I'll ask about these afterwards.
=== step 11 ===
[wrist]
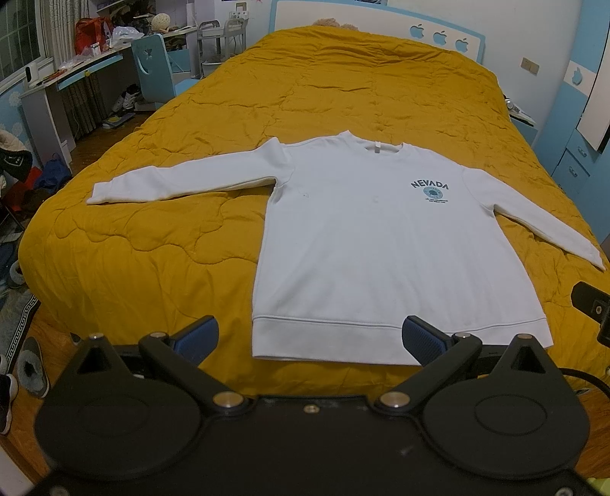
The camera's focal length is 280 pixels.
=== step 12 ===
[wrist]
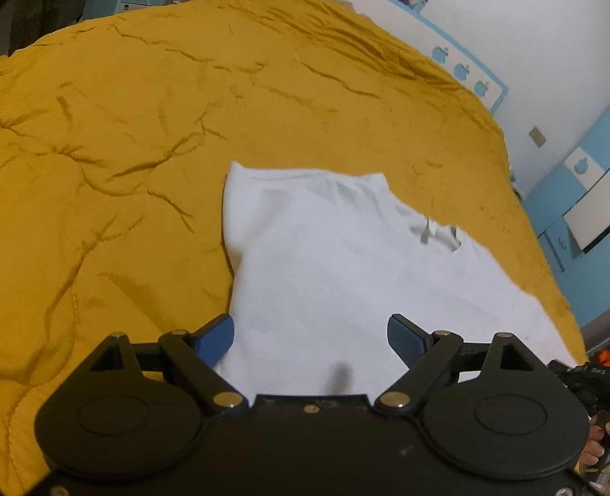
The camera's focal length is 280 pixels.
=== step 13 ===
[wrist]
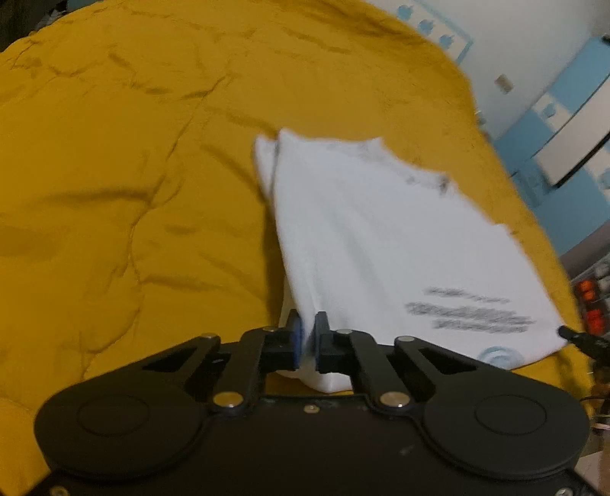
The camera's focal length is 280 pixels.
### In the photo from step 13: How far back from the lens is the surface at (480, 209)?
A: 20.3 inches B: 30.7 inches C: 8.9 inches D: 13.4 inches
A

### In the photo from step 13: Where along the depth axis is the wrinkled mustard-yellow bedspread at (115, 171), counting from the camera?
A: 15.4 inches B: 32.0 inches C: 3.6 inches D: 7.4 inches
D

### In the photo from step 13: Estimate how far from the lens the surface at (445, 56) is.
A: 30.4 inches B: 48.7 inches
B

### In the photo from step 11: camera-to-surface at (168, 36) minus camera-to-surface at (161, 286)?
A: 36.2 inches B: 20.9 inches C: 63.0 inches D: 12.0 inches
A

